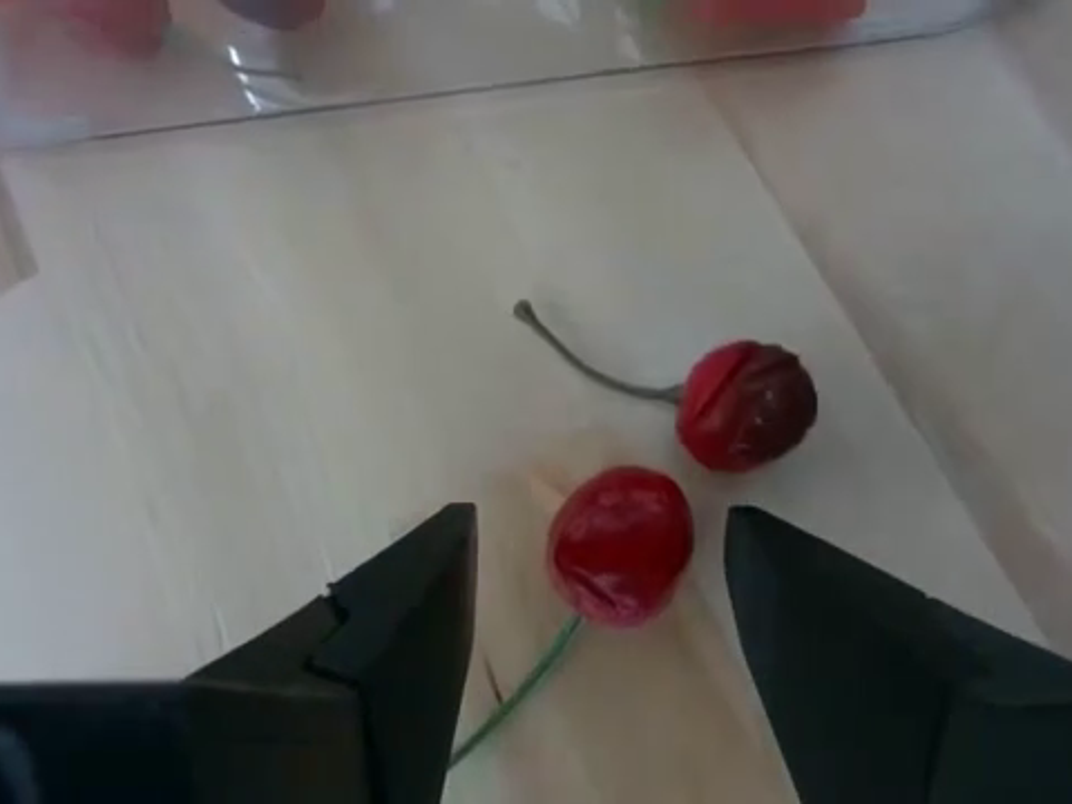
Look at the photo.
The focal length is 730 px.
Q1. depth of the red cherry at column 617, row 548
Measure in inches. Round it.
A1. 4 in

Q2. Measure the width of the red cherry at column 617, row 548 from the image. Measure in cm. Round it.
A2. 2 cm

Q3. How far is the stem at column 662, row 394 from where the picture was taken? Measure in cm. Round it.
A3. 13 cm

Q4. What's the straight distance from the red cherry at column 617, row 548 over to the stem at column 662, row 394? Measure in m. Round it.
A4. 0.03 m

